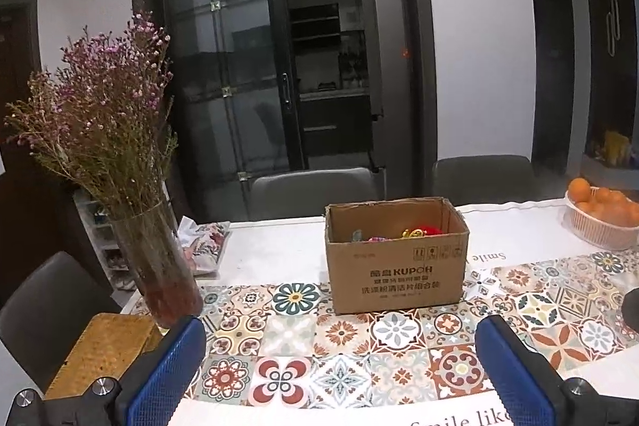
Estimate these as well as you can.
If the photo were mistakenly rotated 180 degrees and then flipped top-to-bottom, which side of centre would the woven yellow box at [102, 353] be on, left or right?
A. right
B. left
A
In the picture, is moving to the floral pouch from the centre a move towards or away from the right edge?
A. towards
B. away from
B
